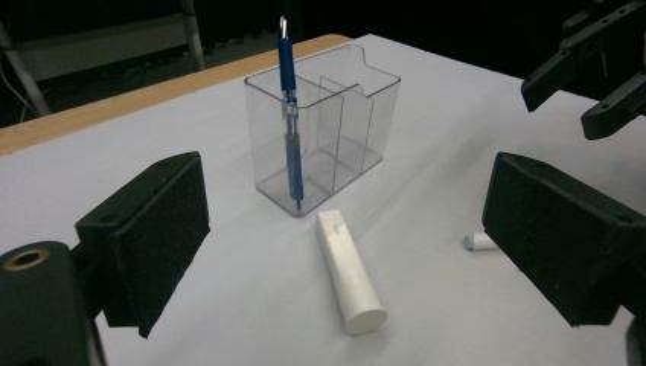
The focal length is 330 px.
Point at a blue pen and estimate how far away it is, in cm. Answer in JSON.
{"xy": [288, 125], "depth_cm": 22.3}
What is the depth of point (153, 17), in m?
1.934
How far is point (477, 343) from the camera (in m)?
0.202
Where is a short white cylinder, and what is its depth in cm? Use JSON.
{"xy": [349, 272], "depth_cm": 21.1}
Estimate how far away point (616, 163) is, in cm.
35.9
